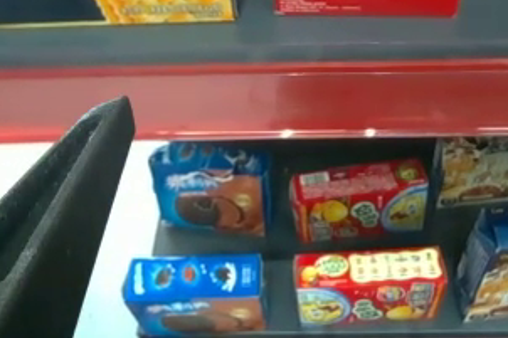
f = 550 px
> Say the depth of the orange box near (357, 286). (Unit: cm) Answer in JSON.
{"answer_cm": 52.1}
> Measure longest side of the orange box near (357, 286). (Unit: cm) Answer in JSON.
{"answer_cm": 14.2}
